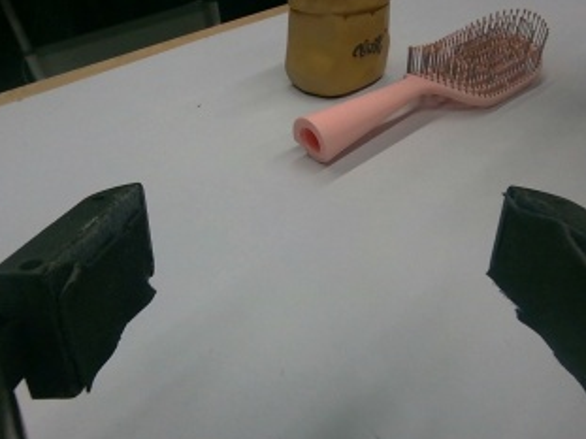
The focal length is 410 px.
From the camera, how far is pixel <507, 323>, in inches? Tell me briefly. Pixel <507, 323> sits 6.2 inches from the camera.
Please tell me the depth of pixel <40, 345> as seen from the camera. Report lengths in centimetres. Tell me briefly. Along the camera's viewing axis, pixel <40, 345> is 6.8 centimetres out.
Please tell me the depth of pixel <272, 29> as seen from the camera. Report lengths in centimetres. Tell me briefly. The camera is separated from pixel <272, 29> by 47.4 centimetres.
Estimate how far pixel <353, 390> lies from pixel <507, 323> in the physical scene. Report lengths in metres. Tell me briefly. Pixel <507, 323> and pixel <353, 390> sit about 0.067 metres from each other.
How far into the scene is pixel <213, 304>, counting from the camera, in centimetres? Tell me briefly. The camera sees pixel <213, 304> at a depth of 17.4 centimetres.
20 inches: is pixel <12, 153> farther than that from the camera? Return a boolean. false
